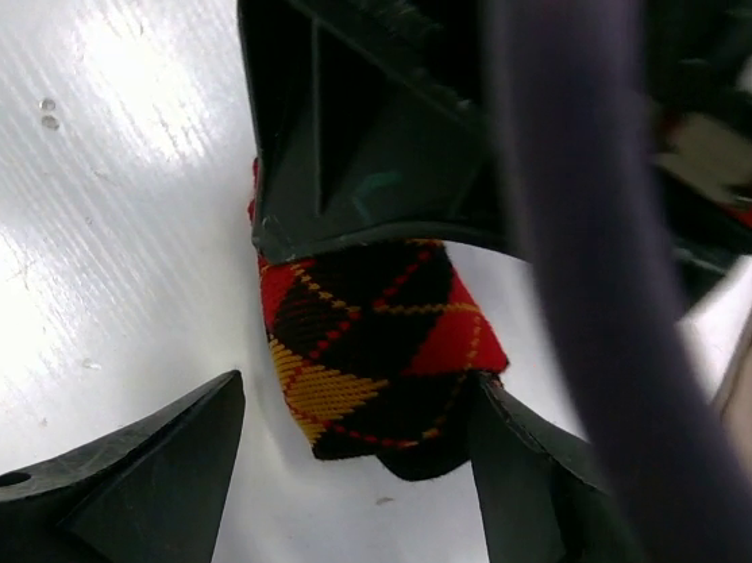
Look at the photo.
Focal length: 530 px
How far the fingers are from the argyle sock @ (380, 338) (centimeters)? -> 2.5 centimeters
